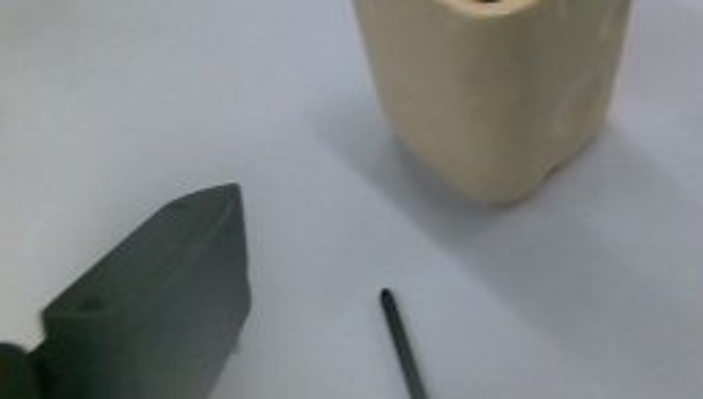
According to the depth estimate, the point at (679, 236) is 9 inches from the camera.
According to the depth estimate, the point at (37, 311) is 11 inches from the camera.
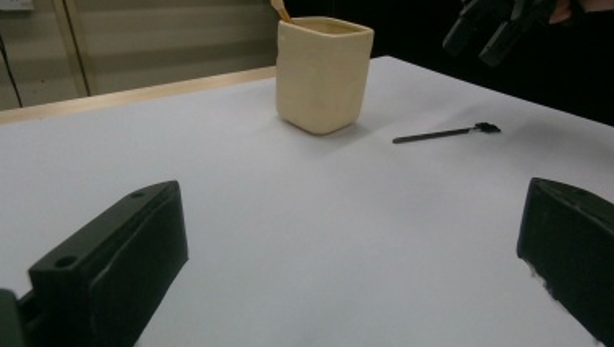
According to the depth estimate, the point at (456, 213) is 12 inches from the camera.
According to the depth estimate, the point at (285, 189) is 12 inches from the camera.
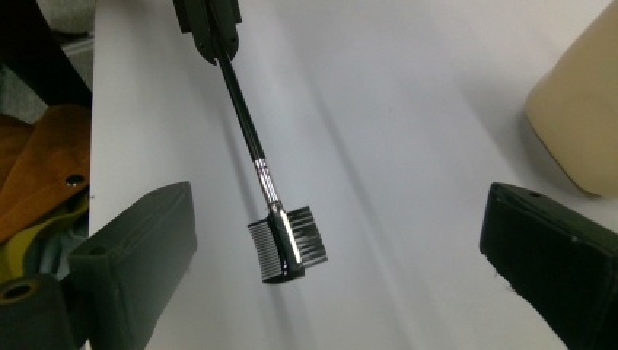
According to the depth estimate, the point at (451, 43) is 10 inches from the camera.
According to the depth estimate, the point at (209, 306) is 7 inches from the camera.
